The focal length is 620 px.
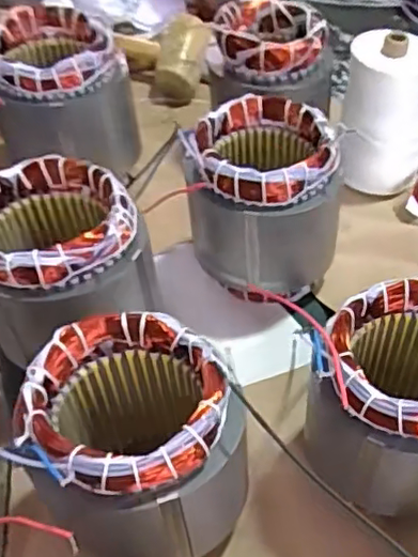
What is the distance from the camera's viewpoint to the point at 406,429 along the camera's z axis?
414mm

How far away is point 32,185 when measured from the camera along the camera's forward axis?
644 mm

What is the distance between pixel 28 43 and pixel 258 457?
22.87 inches

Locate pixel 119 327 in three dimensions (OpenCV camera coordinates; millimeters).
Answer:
(-64, 40, 482)

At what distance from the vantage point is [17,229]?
2.111 feet

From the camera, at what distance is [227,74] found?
0.840m

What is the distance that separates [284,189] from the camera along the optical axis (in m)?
0.611

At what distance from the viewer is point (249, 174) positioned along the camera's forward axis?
2.027 ft

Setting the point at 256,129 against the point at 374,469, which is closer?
the point at 374,469

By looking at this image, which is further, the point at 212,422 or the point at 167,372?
the point at 167,372

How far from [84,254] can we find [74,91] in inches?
11.86

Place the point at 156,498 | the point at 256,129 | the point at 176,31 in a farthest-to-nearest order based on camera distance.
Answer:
the point at 176,31, the point at 256,129, the point at 156,498

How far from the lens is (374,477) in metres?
0.440

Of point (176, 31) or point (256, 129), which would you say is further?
point (176, 31)

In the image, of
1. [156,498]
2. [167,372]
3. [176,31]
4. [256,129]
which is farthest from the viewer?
[176,31]

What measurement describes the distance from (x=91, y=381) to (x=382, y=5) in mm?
1106

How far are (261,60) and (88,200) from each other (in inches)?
11.72

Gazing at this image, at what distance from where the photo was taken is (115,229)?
55.9cm

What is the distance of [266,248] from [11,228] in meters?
0.238

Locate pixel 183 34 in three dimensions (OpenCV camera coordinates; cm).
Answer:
(-2.5, -32.8, 101.0)

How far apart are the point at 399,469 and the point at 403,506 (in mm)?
74

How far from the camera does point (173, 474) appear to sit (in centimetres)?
38.6

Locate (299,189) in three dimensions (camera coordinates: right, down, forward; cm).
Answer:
(8.9, -7.9, 62.4)
